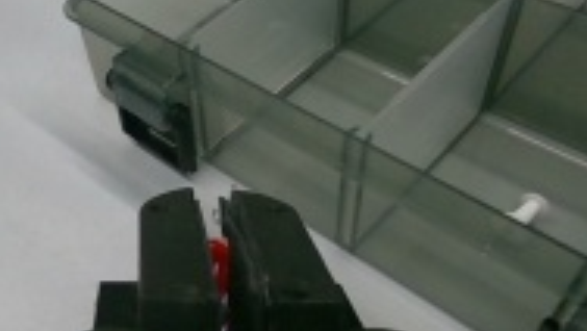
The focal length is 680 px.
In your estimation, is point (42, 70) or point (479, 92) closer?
point (479, 92)

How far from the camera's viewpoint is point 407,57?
0.21m

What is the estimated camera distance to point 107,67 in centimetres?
19.3

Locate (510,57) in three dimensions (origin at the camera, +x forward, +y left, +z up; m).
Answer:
(0.190, -0.054, 0.027)

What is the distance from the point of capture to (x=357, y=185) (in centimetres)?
15.0

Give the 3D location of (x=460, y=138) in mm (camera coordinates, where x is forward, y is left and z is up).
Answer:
(199, -44, 7)

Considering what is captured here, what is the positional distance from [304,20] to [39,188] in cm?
9.0

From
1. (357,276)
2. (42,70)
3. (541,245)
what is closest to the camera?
(541,245)

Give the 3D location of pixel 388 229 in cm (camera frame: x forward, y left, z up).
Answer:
(15.4, -2.0, -1.4)

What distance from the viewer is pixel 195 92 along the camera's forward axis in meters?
0.17

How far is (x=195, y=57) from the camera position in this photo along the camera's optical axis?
0.16 m

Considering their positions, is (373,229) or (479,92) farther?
(479,92)

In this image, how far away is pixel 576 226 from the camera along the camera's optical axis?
0.591 ft

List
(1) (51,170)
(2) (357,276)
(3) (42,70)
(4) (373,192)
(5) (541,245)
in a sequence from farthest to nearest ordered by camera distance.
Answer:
(3) (42,70)
(1) (51,170)
(2) (357,276)
(4) (373,192)
(5) (541,245)

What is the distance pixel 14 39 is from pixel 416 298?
0.16 m

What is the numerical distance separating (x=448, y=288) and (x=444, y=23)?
0.251 ft

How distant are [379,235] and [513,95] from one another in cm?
6.4

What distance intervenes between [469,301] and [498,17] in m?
0.07

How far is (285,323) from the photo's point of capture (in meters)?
0.07

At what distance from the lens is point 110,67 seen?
0.626ft

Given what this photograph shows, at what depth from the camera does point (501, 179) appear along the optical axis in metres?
0.19

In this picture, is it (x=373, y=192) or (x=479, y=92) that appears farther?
(x=479, y=92)

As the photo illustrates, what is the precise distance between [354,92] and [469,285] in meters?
0.08
